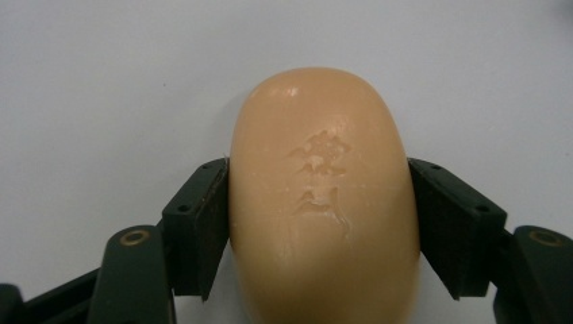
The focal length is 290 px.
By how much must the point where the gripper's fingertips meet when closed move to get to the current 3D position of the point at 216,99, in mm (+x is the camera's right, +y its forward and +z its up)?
(-40, 13, 35)

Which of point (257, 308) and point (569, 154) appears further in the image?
point (569, 154)

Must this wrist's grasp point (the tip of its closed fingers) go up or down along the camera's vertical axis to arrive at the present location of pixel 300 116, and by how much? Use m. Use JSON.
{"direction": "up", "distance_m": 0.021}

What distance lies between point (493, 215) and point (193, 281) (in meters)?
0.07

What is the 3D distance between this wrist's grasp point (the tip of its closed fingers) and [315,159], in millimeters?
36

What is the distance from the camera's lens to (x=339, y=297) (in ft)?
0.23

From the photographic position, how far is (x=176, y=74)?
131mm

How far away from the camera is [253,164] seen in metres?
0.08

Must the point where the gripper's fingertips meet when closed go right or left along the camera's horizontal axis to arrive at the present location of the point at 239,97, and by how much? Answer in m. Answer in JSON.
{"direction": "left", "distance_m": 0.030}

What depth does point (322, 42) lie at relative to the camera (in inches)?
5.41

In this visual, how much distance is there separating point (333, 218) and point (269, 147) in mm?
26

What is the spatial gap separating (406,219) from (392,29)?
10.2 cm

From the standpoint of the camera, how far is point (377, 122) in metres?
0.09

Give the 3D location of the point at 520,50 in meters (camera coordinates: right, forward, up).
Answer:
(0.110, 0.136, 0.052)

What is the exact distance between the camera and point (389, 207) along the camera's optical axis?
78 millimetres

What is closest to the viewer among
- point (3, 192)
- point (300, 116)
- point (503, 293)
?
point (503, 293)

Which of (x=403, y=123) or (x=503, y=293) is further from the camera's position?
(x=403, y=123)

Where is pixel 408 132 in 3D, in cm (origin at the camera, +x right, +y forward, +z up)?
(5.1, 12.2, 1.2)

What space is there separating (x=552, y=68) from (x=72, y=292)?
0.635 feet

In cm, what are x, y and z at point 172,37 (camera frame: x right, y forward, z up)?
(-5.4, 13.8, 5.9)

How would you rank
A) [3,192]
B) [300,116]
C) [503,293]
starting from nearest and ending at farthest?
[503,293]
[300,116]
[3,192]

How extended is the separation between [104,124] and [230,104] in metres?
0.05

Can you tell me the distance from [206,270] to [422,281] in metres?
0.07

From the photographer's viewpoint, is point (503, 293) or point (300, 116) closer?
point (503, 293)

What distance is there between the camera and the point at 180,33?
0.14m

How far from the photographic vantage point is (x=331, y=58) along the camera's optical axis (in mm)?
134

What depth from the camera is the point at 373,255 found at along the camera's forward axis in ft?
0.24
